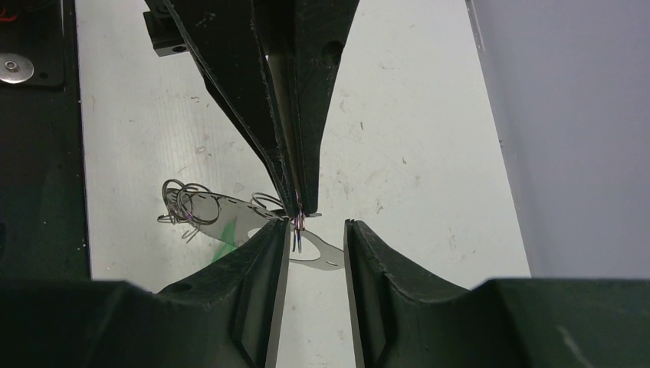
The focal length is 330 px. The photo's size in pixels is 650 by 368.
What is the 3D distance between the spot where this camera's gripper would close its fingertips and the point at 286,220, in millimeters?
15

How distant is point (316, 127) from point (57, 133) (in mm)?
305

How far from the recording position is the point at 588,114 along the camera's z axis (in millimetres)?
583

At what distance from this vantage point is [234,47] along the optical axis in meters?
0.09

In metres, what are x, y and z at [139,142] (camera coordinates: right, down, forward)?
(-0.189, -0.042, 0.340)

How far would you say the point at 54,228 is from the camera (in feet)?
0.95

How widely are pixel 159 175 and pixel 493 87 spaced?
68.7cm

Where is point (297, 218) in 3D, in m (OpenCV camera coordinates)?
(-0.012, 0.016, 0.156)

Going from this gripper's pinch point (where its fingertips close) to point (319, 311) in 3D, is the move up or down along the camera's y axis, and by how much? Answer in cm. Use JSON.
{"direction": "down", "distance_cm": 13.8}

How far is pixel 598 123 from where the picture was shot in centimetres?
57.0

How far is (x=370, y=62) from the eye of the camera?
538mm

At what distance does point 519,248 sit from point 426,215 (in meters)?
0.26

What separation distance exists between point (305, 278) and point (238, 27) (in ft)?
1.16

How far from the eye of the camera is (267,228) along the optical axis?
0.12m

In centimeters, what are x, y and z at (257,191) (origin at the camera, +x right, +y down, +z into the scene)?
(-7.7, 0.9, 39.6)

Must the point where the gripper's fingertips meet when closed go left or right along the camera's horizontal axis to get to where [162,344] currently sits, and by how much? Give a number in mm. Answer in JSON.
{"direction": "left", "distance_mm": 17}

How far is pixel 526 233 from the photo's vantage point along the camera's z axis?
0.67 meters

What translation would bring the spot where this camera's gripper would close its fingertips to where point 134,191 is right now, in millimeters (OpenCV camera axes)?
(-184, -10, 180)

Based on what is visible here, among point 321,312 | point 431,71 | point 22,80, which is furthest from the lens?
point 431,71

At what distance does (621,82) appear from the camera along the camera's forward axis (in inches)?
21.25

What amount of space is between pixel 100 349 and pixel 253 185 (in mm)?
369

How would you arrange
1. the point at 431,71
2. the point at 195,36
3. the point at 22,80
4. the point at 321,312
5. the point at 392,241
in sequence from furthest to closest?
the point at 431,71 > the point at 392,241 > the point at 321,312 > the point at 22,80 > the point at 195,36

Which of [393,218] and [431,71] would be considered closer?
[393,218]

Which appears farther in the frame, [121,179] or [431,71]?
[431,71]

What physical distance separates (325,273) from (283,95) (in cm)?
33.3

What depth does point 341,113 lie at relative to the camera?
0.48m

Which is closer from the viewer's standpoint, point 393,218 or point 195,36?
point 195,36
